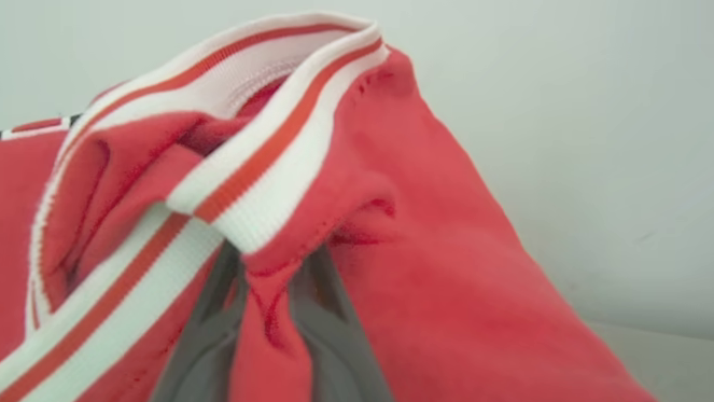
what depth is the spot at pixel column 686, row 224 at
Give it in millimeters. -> 571 mm
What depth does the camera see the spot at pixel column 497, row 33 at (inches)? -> 17.2 in
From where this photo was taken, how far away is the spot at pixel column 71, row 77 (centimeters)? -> 41.3 cm
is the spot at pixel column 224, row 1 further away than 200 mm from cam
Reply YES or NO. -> YES
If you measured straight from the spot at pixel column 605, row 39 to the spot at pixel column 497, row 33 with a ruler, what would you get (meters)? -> 0.085 m
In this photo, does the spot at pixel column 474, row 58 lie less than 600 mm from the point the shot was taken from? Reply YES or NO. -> YES
